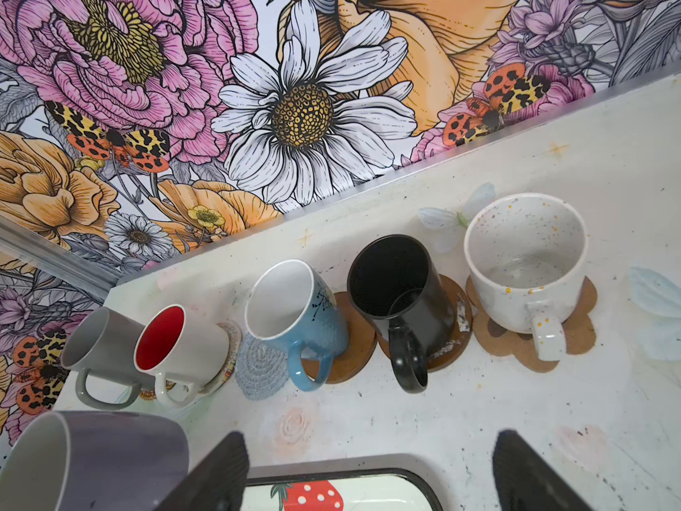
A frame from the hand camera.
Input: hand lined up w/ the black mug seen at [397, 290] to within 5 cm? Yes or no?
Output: no
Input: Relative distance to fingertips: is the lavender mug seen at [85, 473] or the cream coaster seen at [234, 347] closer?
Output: lavender mug
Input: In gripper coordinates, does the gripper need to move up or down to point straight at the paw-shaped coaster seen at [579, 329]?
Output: down
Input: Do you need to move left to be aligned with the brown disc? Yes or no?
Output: yes
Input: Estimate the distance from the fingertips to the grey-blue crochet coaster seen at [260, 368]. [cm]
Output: 36.6
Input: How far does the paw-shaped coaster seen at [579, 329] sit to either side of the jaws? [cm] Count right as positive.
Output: 19.5
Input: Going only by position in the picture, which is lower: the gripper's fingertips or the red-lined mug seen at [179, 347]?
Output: the gripper's fingertips
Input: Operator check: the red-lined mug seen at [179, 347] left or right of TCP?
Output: left
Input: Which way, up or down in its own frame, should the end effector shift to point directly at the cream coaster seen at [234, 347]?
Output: down
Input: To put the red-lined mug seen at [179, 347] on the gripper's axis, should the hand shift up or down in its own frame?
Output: down
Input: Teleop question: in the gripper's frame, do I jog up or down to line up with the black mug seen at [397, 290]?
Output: down
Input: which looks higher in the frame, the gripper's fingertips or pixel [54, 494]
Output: the gripper's fingertips
